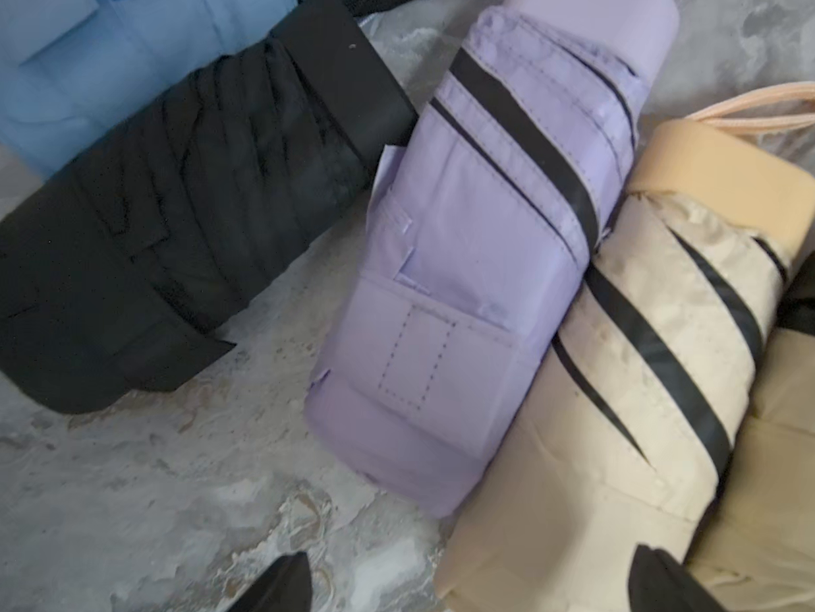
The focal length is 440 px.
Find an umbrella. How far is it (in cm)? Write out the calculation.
Position in the image: (607, 468)
Edge pixels: (561, 323), (742, 415)
Span in the image = sqrt((742 - 561)^2 + (415 - 323)^2) = 203 px
Physical span: about 5.4 cm
Distance from the camera = focal length * physical span / span in the image = 440 * 5.4 / 203 = 11.7 cm
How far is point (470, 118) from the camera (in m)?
0.13
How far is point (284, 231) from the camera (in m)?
0.13
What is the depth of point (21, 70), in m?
0.13
